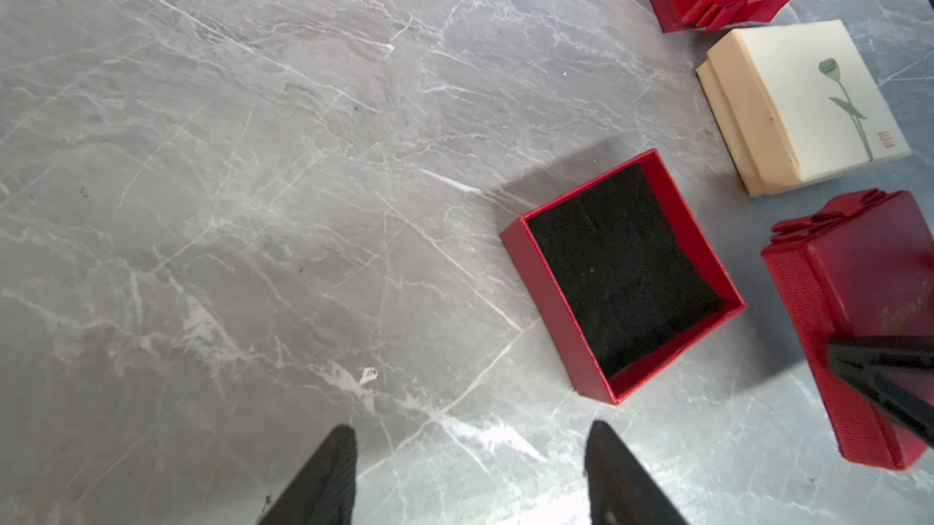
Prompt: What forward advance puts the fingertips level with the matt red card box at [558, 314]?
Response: 8.2 centimeters

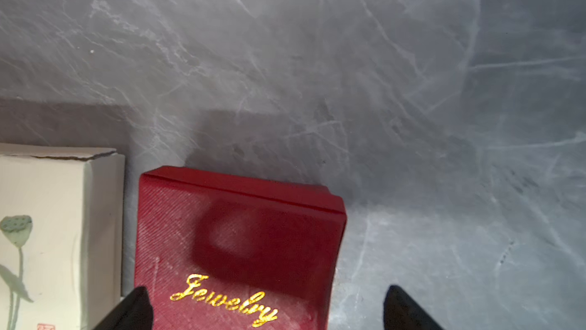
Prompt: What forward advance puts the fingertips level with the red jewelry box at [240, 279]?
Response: 1.5 centimeters

